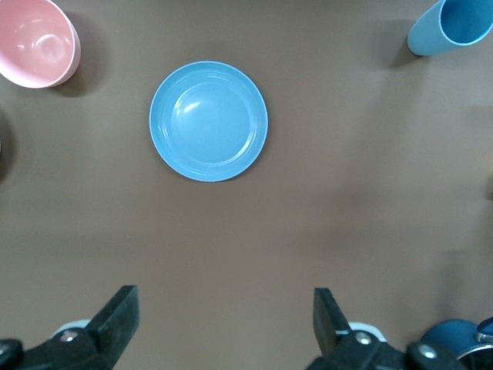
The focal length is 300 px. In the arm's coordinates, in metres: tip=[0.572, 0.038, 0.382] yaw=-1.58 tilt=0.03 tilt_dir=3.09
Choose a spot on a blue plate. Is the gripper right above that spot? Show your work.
Blue plate: at (208, 116)
Where the gripper would land: (240, 187)
Offset right in the picture ≈ -0.053 m
Offset up in the picture ≈ 0.128 m
Picture right, in the arm's axes = (cos(yaw), sin(yaw)) = (cos(-1.58), sin(-1.58)) = (-0.009, -1.000)
Picture up, in the arm's axes = (-sin(yaw), cos(yaw)) = (1.000, -0.009)
Move = offset right × picture right + offset up × picture up = -0.053 × (-0.009, -1.000) + 0.128 × (1.000, -0.009) = (0.128, 0.052) m
New position = tip + move = (0.572, 0.038) + (0.128, 0.052) = (0.700, 0.090) m
Length of the move = √(0.128² + 0.052²) = 0.138 m
Lined up (within 0.02 m)? 0.138 ≥ 0.02, so no
